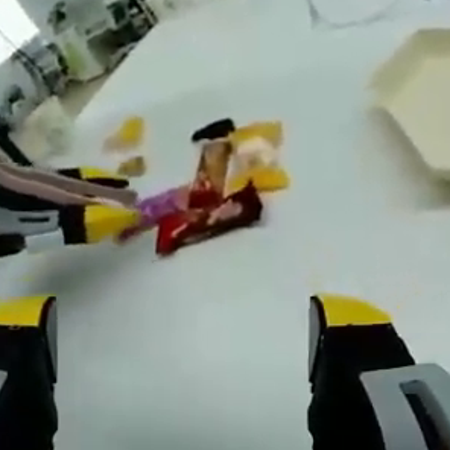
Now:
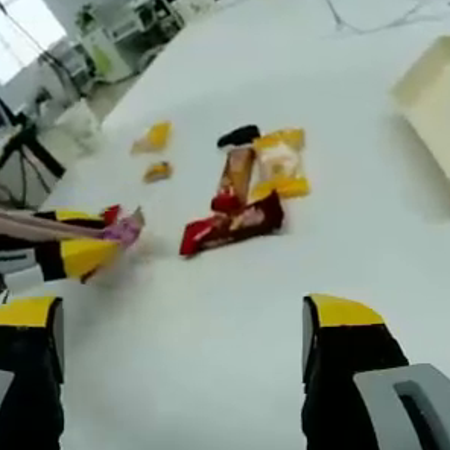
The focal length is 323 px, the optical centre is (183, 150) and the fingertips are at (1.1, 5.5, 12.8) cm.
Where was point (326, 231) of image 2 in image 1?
[305, 223]
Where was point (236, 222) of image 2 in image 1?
[213, 216]
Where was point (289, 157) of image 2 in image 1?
[266, 150]
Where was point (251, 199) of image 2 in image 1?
[228, 192]
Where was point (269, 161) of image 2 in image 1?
[245, 154]
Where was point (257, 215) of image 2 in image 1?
[235, 207]
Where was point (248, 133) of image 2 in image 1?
[223, 126]
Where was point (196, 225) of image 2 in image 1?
[173, 221]
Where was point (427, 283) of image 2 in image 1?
[412, 272]
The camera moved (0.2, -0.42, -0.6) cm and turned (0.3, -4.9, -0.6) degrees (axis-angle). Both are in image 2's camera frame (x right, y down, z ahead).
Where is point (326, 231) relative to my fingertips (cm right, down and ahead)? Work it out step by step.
In image 1: (305, 223)
Lens distortion: too large to triangulate
Depth ≈ 21.6 cm
Right of the camera ≈ 10.5 cm
Down from the camera ≈ 6.0 cm
Offset = (right, down, depth) − fingertips = (10.5, 6.0, 21.6) − (1.1, 5.5, 12.8) = (9.4, 0.5, 8.8) cm
Between the fingers? no
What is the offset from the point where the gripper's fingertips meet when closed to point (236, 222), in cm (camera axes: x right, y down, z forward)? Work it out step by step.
In image 1: (213, 216)
Lens distortion: small
Corrected for the turn = (213, 216) rotated by (-0.3, 4.9, 0.6) degrees = (240, 219)
Parallax in x = 240 − 236 = 4 px, too small to triangulate
Depth ≈ 25.6 cm
Right of the camera ≈ 4.3 cm
Down from the camera ≈ 5.9 cm
Offset = (right, down, depth) − fingertips = (4.3, 5.9, 25.6) − (1.1, 5.5, 12.8) = (3.2, 0.4, 12.8) cm
Between the fingers? no
